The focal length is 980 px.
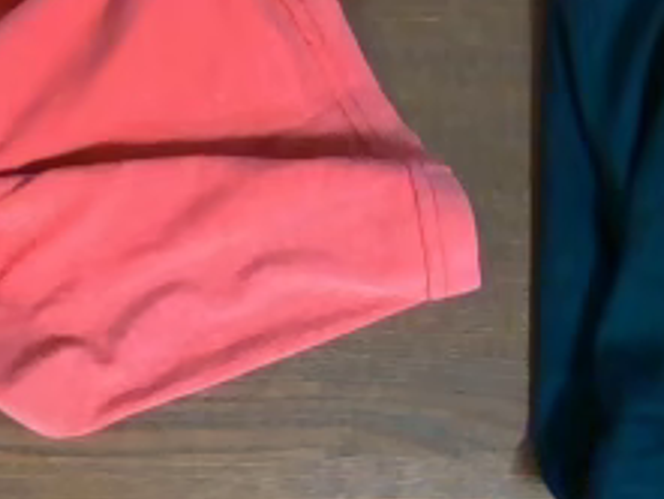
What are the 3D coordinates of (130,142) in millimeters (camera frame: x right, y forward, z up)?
(-77, 367, 40)

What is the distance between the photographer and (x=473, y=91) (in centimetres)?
40.4

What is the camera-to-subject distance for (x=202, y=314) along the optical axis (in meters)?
0.360

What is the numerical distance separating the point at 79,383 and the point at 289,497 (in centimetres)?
8.8

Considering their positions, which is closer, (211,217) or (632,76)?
(211,217)

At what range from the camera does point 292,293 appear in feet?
1.209

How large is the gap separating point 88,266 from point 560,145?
18.8 cm

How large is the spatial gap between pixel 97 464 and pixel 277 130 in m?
0.144

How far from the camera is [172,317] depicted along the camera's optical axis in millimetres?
356

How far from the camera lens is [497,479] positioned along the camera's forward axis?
377mm

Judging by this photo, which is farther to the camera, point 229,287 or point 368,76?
point 368,76

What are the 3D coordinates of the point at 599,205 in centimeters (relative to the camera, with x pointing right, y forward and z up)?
(10.1, 39.7, 1.6)

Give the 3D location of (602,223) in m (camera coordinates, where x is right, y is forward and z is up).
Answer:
(0.102, 0.396, 0.009)

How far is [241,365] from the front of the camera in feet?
1.178

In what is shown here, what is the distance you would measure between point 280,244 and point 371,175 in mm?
42

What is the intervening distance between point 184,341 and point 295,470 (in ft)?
0.208

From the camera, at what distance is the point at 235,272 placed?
36.6 cm

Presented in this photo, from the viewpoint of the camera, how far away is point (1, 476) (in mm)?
334

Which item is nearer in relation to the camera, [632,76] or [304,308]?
[304,308]

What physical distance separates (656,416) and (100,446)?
0.663 ft

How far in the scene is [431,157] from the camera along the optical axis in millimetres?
388
